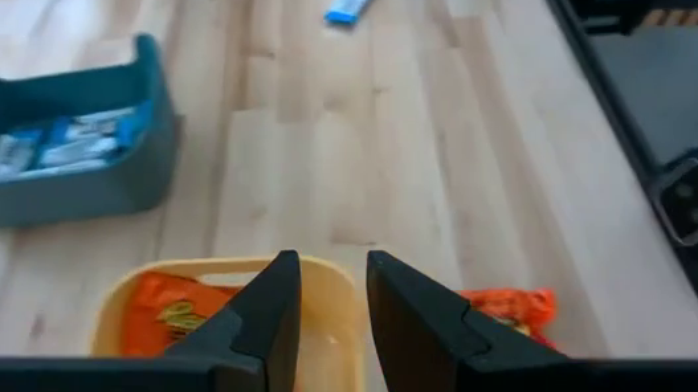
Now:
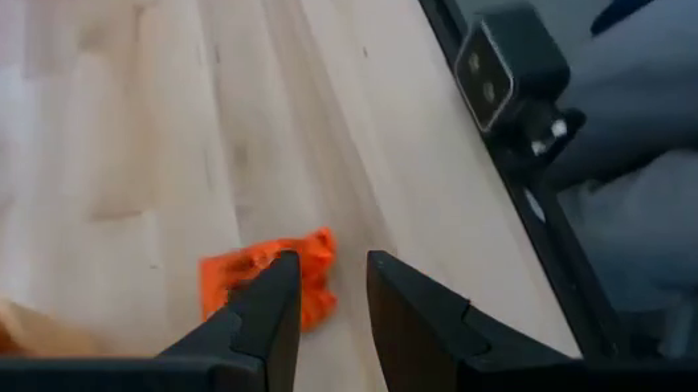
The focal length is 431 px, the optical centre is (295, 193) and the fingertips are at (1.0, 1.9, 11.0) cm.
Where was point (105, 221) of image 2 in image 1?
[344, 244]
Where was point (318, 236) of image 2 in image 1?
[542, 294]
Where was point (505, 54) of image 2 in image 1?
out of view
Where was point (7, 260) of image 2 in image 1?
[259, 256]
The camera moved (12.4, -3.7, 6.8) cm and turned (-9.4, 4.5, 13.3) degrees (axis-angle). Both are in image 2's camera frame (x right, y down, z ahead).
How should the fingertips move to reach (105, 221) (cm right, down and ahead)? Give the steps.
Same point in image 1: (344, 244)
Lens distortion: small
With the camera's turn undone = (344, 244) rotated by (9.4, -4.5, -13.3) degrees = (312, 165)
Shift in x = 312 - 105 = 207 px
Pixels from centre = 312 - 295 = 17 px
Depth = (focal length * move right - pixels from centre * move ahead) / shift = (431 * 12.4 - 17 * 6.8) / 207 = (5344.4 - 115.6) / 207 = 5228.8 / 207 = 25.3 cm
Right of the camera = (x - centre x) * depth / focal length = (105 - 295) * 25.3 / 431 = -11.2 cm
Down from the camera = (y - centre y) * depth / focal length = (221 - 193) * 25.3 / 431 = 1.6 cm
Offset = (right, down, depth) - fingertips = (-11.2, 1.6, 25.3) - (1.0, 1.9, 11.0) = (-12.2, -0.3, 14.3) cm
Between the fingers? no
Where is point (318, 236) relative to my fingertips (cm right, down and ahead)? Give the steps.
Same point in image 1: (542, 294)
Lens distortion: small
With the camera's turn undone = (542, 294) rotated by (9.4, -4.5, -13.3) degrees = (504, 168)
Shift in x = 504 - 318 = 186 px
Pixels from centre = 504 - 295 = 209 px
Depth = (focal length * move right - pixels from centre * move ahead) / shift = (431 * 12.4 - 209 * 6.8) / 186 = (5344.4 - 1421.2) / 186 = 3923.2 / 186 = 21.1 cm
Right of the camera = (x - centre x) * depth / focal length = (318 - 295) * 21.1 / 431 = 1.1 cm
Down from the camera = (y - centre y) * depth / focal length = (236 - 193) * 21.1 / 431 = 2.1 cm
Offset = (right, down, depth) - fingertips = (1.1, 2.1, 21.1) - (1.0, 1.9, 11.0) = (0.1, 0.2, 10.1) cm
Between the fingers? no
